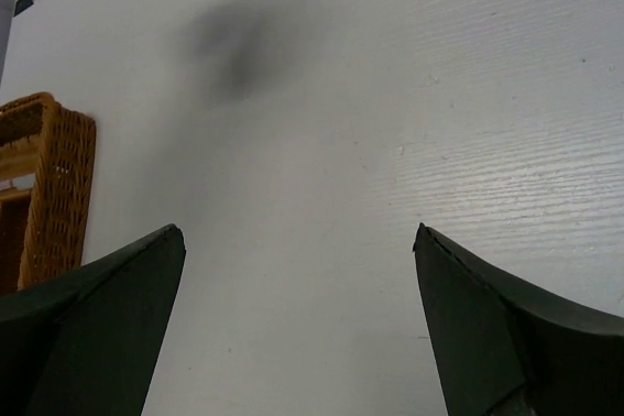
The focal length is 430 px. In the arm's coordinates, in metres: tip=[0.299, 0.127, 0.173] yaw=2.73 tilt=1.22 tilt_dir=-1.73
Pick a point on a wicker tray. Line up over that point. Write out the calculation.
Wicker tray: pixel (29, 247)
Spot straight below the gripper: (445, 266)
Gap right in the picture ~ -0.427 m
Gap up in the picture ~ 0.030 m
Picture right, in the arm's axes = (cos(yaw), sin(yaw)) = (cos(2.73), sin(2.73)) = (-0.916, 0.400)
Picture up, in the arm's axes = (-sin(yaw), cos(yaw)) = (-0.400, -0.916)
Move = gap right * picture right + gap up * picture up = -0.427 * (-0.916, 0.400) + 0.030 * (-0.400, -0.916) = (0.379, -0.198) m
Target = tip + move = (0.299, 0.127) + (0.379, -0.198) = (0.678, -0.071) m
Distance to move = sqrt(0.379**2 + (-0.198)**2) = 0.428 m
Lined up to begin with (within 0.02 m)? 0.428 >= 0.02, so no
